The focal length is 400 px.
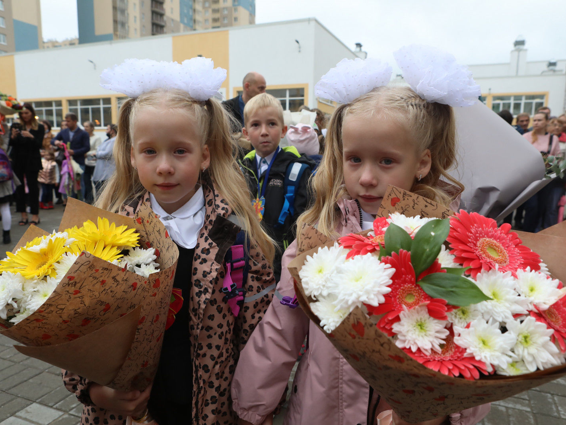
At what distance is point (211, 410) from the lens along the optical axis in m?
1.52

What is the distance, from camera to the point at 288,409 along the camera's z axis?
5.07 feet

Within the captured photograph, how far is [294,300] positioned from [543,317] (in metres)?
0.78

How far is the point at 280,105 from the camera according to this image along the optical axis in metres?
4.00

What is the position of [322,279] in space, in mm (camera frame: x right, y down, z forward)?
(92, 155, 932)

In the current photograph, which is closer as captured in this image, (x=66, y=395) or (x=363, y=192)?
(x=363, y=192)

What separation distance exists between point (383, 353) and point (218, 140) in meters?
1.27

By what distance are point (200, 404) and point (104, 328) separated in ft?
2.09

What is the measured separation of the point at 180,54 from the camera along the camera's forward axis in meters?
23.2

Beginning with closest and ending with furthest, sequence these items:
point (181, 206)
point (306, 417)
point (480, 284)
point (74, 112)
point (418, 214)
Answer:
1. point (480, 284)
2. point (418, 214)
3. point (306, 417)
4. point (181, 206)
5. point (74, 112)

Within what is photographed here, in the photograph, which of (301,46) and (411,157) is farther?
(301,46)

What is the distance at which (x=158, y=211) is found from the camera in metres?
1.67

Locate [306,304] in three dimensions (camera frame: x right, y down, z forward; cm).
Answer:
(6, 23, 99)

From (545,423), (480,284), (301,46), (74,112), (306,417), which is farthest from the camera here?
(74,112)

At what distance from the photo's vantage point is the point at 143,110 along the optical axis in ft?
5.06

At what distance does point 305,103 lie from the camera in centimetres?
1963

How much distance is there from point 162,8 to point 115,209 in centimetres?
7951

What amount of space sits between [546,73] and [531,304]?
38.4 m

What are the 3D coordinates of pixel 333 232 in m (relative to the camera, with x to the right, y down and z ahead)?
(0.19, 0.07, 1.50)

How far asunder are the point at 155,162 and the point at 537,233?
1285mm

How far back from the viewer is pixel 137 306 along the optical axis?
1110 mm

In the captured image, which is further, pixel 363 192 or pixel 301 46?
pixel 301 46

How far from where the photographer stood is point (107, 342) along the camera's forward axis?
3.57 ft
